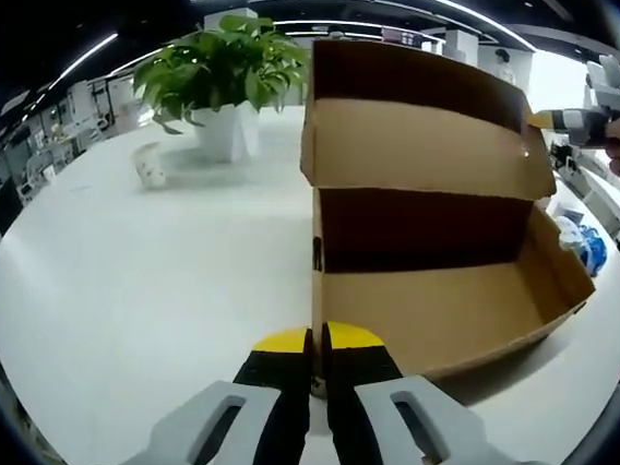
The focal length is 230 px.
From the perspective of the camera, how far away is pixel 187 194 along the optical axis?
0.368 meters

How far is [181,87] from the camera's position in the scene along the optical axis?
0.291m

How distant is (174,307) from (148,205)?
0.797ft

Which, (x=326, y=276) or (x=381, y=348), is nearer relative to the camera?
(x=381, y=348)

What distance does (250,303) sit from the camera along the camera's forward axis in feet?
0.708

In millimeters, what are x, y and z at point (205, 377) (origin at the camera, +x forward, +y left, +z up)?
(156, 90, -126)

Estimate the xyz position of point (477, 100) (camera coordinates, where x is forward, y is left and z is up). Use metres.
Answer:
(0.196, -0.210, 0.162)

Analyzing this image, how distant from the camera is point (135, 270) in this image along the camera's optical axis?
0.240 meters

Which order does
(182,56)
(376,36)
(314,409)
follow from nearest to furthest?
(314,409) < (182,56) < (376,36)

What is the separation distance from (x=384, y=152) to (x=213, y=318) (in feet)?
0.749

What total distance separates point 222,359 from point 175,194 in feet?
1.048

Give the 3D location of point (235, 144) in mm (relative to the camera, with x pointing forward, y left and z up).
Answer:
(433, 154, 179)

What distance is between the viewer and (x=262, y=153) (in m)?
0.486

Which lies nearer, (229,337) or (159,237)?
(229,337)

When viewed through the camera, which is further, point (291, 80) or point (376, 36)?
point (376, 36)

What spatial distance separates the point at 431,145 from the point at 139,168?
0.489 metres

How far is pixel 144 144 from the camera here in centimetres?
65.4

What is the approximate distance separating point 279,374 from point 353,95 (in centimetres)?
24.9

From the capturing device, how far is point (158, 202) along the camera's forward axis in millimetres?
355

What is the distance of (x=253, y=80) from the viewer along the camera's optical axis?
11.33 inches

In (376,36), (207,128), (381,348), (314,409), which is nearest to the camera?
(381,348)

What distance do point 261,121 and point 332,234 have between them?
63.6 centimetres

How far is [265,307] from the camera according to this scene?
21.4cm
